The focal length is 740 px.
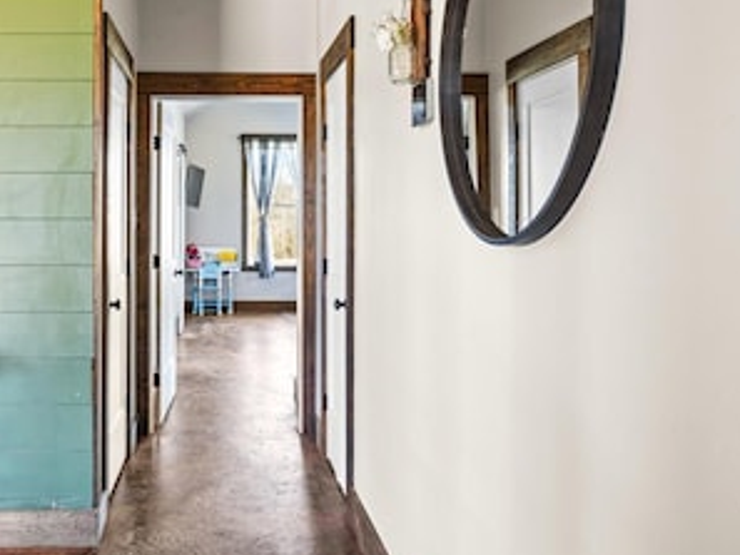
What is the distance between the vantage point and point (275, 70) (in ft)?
14.7

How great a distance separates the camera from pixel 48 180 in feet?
9.40

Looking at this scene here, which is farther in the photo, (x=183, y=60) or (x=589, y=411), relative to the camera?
(x=183, y=60)

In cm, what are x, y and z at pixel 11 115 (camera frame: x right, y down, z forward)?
(-147, -66, 280)

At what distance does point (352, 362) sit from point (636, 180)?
2.36 meters

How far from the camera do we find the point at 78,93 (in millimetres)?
2854

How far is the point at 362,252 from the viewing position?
318cm

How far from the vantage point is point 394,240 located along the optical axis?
261 cm

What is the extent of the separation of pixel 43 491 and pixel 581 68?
2684 millimetres

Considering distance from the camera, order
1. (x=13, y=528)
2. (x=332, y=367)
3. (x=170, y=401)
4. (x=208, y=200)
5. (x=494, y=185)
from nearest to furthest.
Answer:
(x=494, y=185) < (x=13, y=528) < (x=332, y=367) < (x=170, y=401) < (x=208, y=200)

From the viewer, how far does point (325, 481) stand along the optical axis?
386 centimetres

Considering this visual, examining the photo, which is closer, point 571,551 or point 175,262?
point 571,551

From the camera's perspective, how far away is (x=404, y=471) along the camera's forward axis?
2.53m

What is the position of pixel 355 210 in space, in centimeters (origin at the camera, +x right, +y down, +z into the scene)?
(-8, -30, 334)

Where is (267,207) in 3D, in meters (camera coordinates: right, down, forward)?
(-1.47, -0.99, 10.39)

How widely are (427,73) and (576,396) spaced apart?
1130mm

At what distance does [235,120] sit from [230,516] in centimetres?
778

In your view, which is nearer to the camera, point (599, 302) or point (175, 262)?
point (599, 302)

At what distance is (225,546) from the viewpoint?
308cm

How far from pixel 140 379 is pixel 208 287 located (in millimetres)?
5753

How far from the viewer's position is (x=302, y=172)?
442 cm

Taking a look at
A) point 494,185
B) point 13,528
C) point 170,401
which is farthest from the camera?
point 170,401

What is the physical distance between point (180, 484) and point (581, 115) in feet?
10.0
